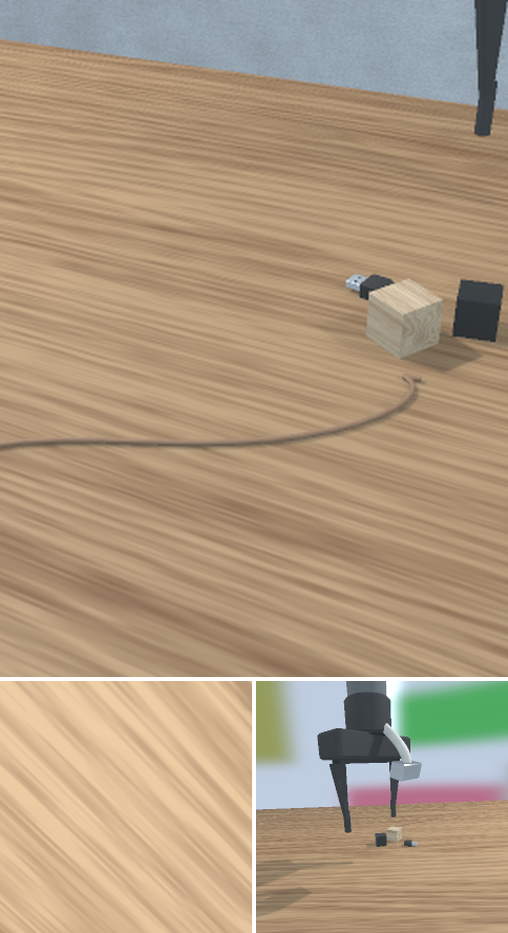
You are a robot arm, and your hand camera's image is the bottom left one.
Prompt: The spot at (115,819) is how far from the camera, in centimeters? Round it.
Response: The depth is 17 cm.

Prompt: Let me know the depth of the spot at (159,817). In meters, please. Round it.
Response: It's about 0.17 m away.

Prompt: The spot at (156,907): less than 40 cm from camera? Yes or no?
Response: yes

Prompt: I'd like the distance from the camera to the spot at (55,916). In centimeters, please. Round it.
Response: Depth: 19 cm.

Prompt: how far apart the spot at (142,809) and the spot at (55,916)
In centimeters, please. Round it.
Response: The distance is about 7 cm.

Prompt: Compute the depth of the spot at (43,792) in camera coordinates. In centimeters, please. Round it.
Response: 18 cm or so.

